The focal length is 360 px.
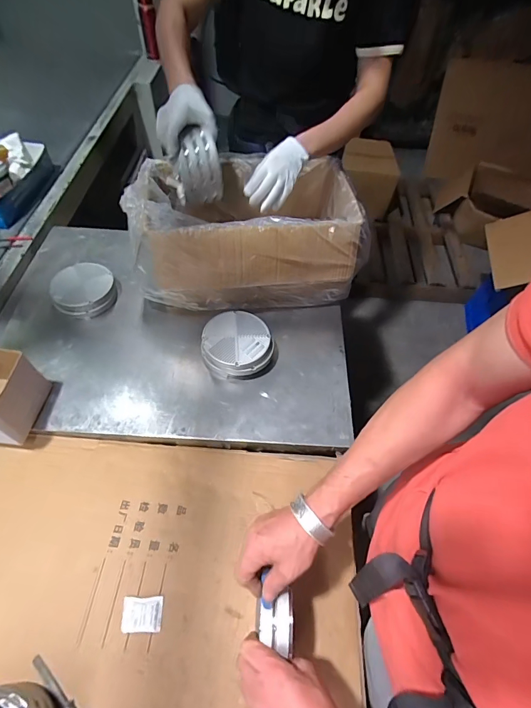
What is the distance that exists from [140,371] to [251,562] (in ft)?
1.482

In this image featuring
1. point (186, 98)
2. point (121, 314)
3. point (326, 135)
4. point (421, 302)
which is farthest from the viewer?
point (421, 302)

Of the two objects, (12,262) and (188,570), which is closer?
(188,570)

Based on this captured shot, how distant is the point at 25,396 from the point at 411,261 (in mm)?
1648

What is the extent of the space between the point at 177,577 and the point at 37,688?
0.207 metres

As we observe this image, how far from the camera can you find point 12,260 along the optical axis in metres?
0.837

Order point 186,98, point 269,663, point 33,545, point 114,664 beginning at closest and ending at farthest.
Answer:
point 269,663 < point 114,664 < point 33,545 < point 186,98

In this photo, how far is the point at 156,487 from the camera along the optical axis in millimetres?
637

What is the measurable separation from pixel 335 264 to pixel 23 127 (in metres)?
1.274

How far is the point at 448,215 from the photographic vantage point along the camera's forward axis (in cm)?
189.2

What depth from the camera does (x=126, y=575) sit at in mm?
556

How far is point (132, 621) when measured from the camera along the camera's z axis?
1.701 ft

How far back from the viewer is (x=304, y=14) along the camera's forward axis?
683mm

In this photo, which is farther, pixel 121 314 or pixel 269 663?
pixel 121 314

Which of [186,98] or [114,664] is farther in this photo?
[186,98]

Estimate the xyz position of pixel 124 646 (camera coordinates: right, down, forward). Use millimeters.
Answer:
(-199, 412, 504)

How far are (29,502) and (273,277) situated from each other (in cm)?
60.7

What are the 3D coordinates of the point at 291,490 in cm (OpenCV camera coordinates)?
(4.7, 24.7, 64.6)

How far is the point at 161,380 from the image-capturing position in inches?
28.77

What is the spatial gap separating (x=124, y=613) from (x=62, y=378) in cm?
42.7

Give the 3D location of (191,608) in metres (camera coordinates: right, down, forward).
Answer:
(-0.112, 0.382, 0.539)

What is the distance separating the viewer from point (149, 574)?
1.833 ft

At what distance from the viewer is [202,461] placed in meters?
0.667
